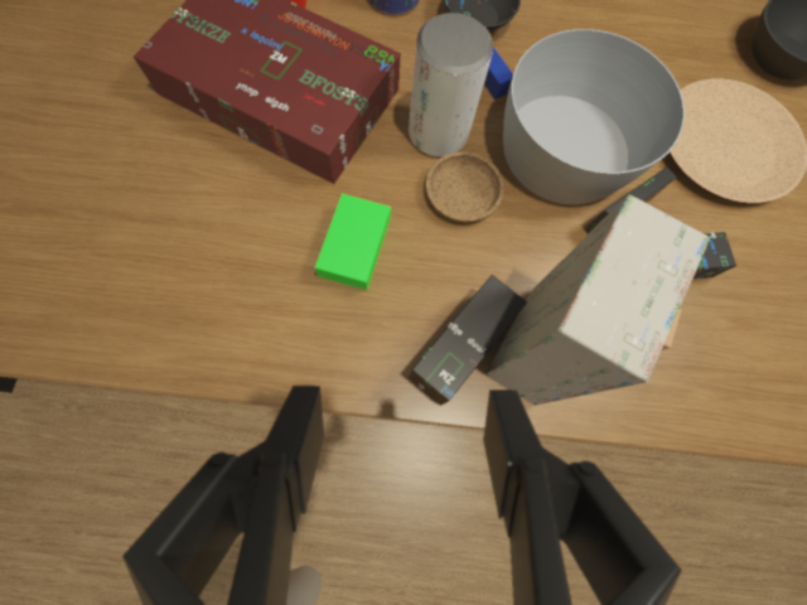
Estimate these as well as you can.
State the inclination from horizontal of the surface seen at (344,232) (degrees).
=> 0 deg
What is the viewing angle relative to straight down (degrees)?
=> 17 deg
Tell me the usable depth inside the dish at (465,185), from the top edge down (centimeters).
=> 1.2 cm
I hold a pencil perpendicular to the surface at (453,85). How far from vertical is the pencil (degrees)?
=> 90 deg
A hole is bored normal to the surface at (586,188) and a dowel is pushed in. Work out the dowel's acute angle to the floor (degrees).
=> 8 deg
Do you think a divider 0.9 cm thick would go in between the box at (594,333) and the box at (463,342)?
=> no
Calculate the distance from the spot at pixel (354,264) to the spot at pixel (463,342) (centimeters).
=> 12.7 cm
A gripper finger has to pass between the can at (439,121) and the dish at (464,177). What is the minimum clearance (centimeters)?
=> 0.5 cm
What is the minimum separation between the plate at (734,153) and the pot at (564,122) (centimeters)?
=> 3.1 cm
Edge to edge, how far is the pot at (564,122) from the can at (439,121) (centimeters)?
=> 2.7 cm
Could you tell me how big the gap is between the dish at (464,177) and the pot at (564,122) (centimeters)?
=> 1.7 cm
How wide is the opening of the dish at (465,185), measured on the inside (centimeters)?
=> 7.2 cm
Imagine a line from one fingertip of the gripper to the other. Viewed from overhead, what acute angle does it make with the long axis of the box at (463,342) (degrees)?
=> 51 deg
